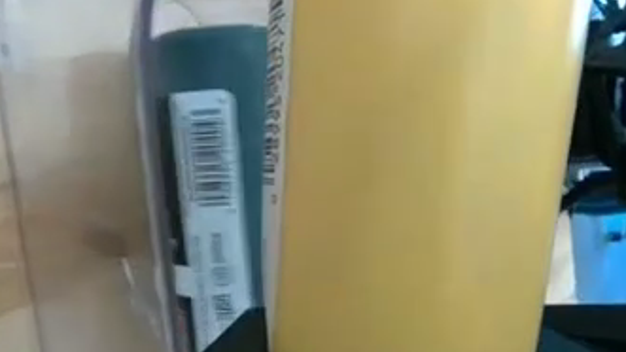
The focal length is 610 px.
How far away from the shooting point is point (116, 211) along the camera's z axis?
0.664 ft

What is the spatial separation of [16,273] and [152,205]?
0.049 meters

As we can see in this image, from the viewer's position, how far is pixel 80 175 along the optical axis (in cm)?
19.4

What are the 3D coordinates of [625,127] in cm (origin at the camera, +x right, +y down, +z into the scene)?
(13.6, -2.1, 26.3)

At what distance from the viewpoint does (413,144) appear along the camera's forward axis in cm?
6.9

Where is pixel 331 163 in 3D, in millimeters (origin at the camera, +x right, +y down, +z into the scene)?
(2, -1, 72)

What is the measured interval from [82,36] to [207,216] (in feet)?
0.248

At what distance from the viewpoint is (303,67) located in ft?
0.242

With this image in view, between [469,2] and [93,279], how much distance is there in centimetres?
16.3

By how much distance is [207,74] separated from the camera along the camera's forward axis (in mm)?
167

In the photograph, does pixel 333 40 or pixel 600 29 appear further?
pixel 600 29

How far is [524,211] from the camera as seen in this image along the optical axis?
7.3 cm

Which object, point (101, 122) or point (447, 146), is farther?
point (101, 122)

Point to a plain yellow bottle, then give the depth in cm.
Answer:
(398,192), 7.0 cm

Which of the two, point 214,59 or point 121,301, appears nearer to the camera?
point 214,59

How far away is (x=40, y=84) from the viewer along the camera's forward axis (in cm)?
18.7

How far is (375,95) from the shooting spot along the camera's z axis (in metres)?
0.069
